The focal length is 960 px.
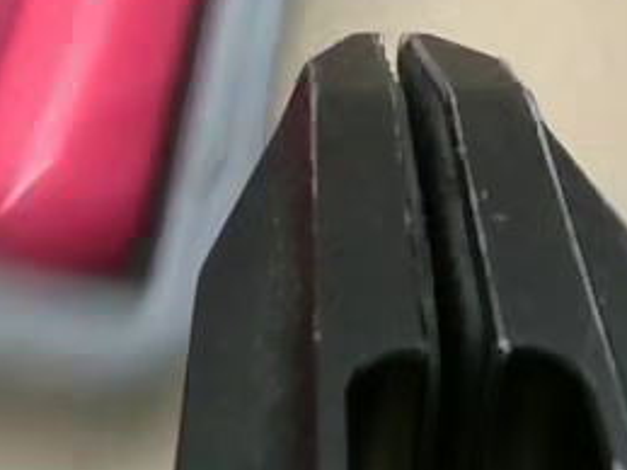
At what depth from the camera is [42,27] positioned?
11.7cm

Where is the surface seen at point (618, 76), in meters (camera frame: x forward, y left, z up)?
(0.152, -0.050, 0.026)

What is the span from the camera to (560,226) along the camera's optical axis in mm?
65

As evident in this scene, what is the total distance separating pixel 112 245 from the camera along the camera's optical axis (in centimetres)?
11.1

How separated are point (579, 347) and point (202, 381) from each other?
0.076 feet

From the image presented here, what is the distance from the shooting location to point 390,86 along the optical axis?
0.08 metres

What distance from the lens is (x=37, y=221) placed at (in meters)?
0.11

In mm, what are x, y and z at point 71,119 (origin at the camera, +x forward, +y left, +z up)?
(111, 28, 13)

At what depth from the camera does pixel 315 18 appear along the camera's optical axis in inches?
5.53

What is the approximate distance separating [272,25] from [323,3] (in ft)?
0.06

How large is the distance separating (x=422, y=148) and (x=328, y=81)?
0.01 meters

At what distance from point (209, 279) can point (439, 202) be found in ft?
0.06

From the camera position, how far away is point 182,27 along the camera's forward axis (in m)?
0.12

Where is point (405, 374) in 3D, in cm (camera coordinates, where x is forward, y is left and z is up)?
(5.9, -0.6, -0.8)

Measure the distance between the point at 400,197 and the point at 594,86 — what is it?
0.10 meters

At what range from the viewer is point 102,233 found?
4.32 inches

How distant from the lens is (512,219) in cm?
6.4

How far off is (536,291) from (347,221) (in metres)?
0.01
